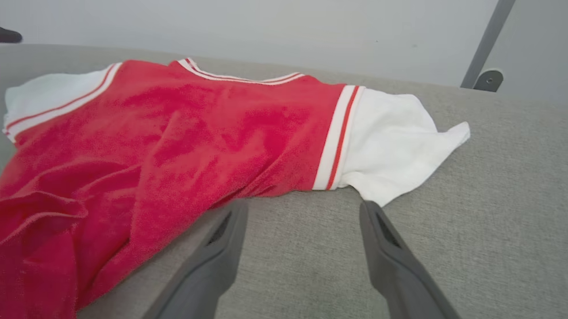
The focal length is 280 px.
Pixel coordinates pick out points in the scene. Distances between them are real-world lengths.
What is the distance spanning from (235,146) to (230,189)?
41 millimetres

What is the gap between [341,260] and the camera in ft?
0.65

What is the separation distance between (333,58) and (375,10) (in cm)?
11.5

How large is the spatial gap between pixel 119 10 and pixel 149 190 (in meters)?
0.59

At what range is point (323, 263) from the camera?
7.83 inches

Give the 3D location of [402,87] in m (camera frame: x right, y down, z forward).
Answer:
(0.145, -0.089, 0.343)

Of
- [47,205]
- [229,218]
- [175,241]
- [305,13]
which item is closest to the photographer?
[229,218]

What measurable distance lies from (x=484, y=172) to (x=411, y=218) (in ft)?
0.30

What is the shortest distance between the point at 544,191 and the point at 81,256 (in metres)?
0.35

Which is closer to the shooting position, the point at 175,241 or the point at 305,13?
the point at 175,241

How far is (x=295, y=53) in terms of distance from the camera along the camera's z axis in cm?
56.6

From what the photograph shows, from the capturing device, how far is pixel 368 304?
18.1cm

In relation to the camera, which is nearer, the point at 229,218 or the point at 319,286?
the point at 229,218

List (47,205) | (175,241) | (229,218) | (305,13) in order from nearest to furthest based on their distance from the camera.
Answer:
(229,218) < (47,205) < (175,241) < (305,13)

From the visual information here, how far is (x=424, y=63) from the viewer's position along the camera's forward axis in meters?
0.51

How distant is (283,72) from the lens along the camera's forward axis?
376mm

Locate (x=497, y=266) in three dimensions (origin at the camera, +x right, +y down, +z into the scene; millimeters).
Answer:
(150, 76, 191)

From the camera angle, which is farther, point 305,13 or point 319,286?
point 305,13

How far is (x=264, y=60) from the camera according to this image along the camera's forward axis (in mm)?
596

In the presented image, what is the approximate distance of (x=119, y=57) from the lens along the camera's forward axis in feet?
1.40

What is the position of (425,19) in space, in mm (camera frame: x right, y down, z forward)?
(236, -234, 457)

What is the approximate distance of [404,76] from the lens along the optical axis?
1.769ft

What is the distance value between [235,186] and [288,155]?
0.05 meters
